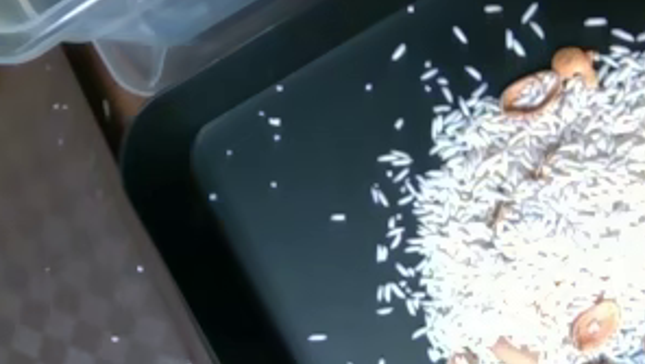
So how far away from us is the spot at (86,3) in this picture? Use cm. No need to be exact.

roughly 16 cm

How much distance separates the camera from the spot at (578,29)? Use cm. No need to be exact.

roughly 24 cm

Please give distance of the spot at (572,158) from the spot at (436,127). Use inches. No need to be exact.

roughly 2 in

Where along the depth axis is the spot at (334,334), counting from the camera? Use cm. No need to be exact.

roughly 26 cm

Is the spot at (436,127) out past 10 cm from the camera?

yes

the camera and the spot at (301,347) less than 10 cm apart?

no

